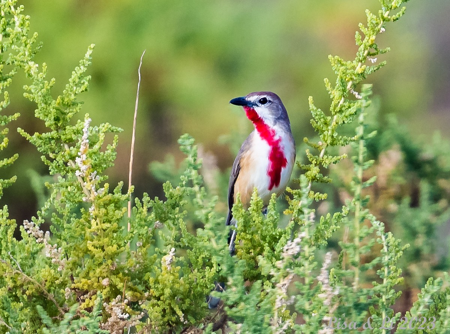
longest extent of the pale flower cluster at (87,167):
85 mm
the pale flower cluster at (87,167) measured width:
17 mm
